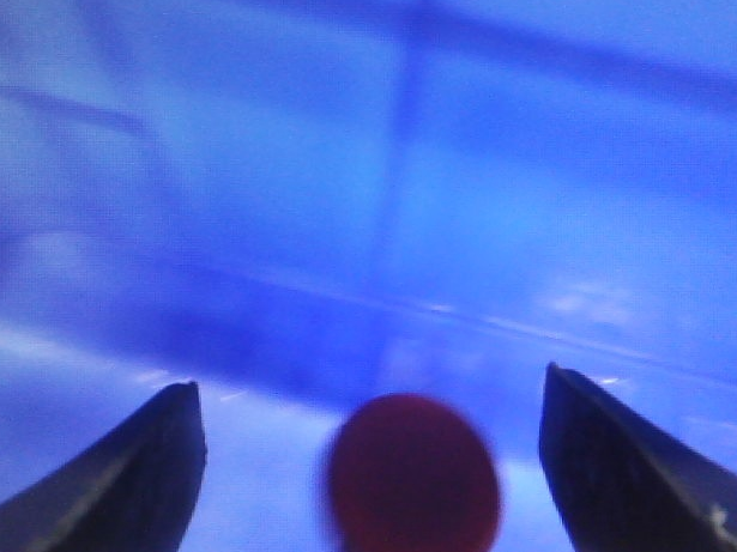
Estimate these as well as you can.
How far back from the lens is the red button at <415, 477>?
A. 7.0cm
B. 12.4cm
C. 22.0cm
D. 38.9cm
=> B
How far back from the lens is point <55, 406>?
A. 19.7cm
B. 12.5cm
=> A
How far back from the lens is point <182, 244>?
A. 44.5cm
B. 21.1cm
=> B
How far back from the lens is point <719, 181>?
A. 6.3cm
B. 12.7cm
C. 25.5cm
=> B
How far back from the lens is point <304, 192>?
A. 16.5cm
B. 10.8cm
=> A
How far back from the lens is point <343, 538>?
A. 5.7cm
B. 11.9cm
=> B
